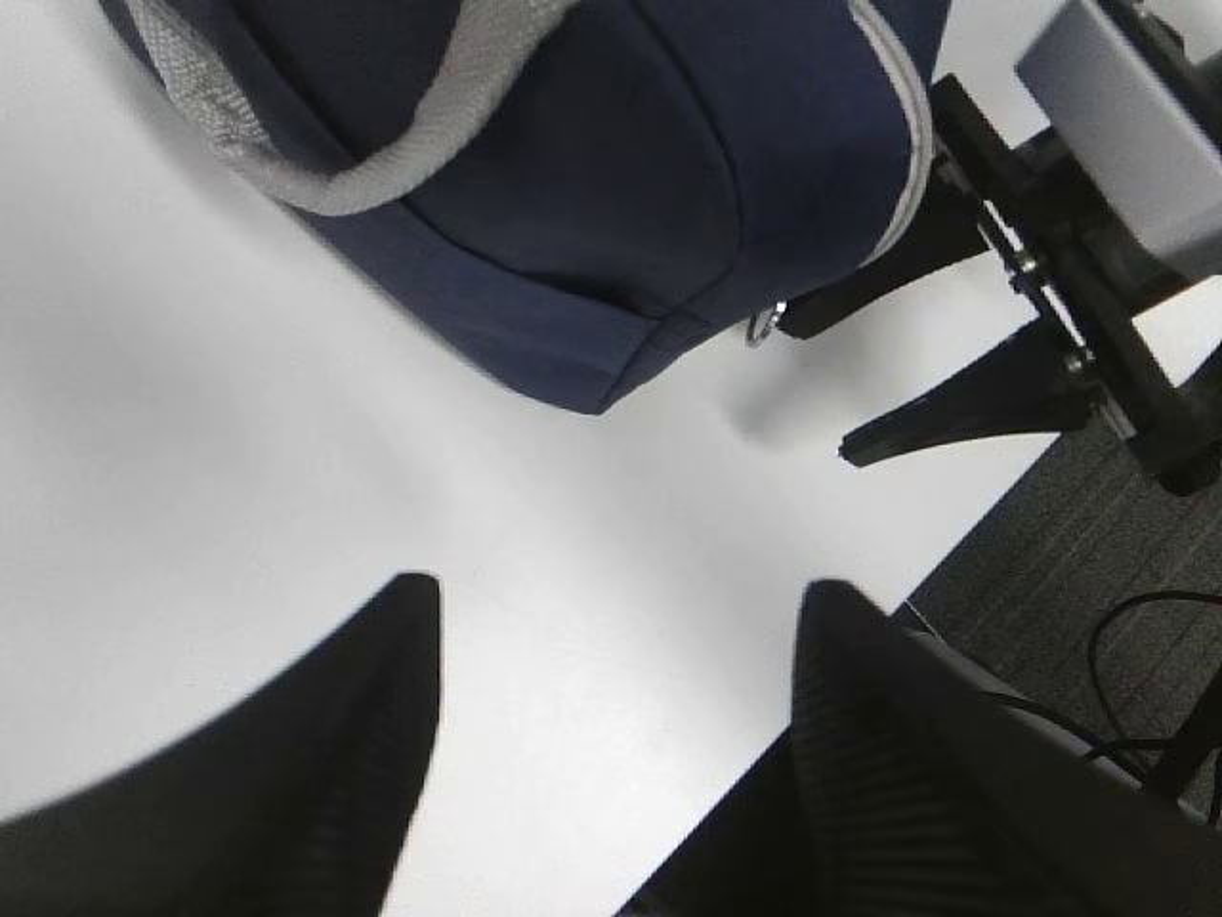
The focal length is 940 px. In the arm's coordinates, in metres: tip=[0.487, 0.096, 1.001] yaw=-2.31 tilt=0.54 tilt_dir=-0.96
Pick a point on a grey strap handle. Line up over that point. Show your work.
Grey strap handle: at (197, 71)
Going straight down, the gripper lands at: (550, 630)
Error right in the picture ~ -0.095 m
Error up in the picture ~ 0.142 m
Picture right, in the arm's axes = (cos(yaw), sin(yaw)) = (cos(-2.31), sin(-2.31)) = (-0.674, -0.739)
Picture up, in the arm's axes = (-sin(yaw), cos(yaw)) = (0.739, -0.674)
Move = error right * picture right + error up * picture up = -0.095 * (-0.674, -0.739) + 0.142 * (0.739, -0.674) = (0.169, -0.026) m
Target = tip + move = (0.487, 0.096) + (0.169, -0.026) = (0.656, 0.070) m
Distance to move = sqrt(0.169**2 + (-0.026)**2) = 0.171 m
Lined up to begin with (within 0.02 m)? 0.171 >= 0.02, so no
